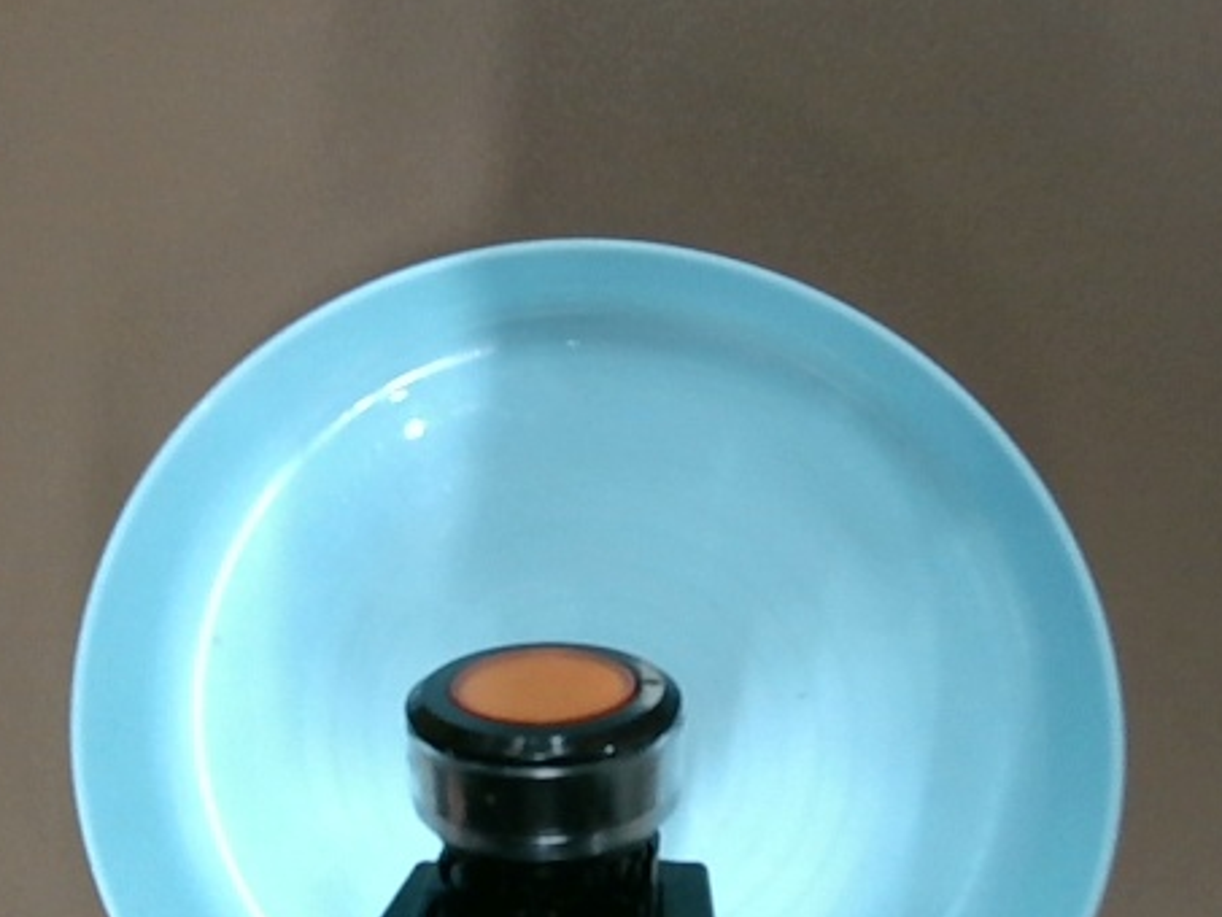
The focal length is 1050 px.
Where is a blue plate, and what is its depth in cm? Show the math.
Location: (648, 449)
Edge pixels: (86, 630), (1111, 646)
Apparent span = sqrt((1111 - 86)^2 + (646 - 630)^2) = 1025 px
Actual span: about 17.7 cm
Distance from the camera = focal length * actual span / apparent span = 1050 * 17.7 / 1025 = 18.1 cm
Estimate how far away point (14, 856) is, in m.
0.214
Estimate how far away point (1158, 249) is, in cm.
18.2
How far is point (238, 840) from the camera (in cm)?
20.2
